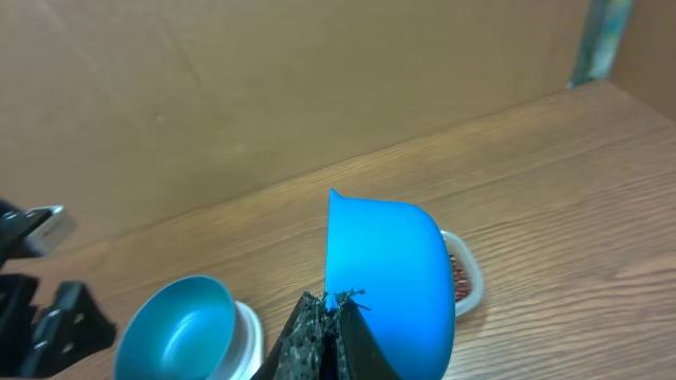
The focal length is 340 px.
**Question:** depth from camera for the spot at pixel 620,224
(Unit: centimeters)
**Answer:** 47 centimeters.

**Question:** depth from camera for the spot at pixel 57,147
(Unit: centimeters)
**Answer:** 61 centimeters.

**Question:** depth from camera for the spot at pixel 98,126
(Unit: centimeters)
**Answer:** 59 centimeters.

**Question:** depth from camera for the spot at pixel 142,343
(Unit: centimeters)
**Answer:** 47 centimeters.

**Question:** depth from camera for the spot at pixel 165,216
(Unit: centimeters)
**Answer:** 76 centimeters.

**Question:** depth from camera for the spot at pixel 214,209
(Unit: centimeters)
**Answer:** 74 centimeters.

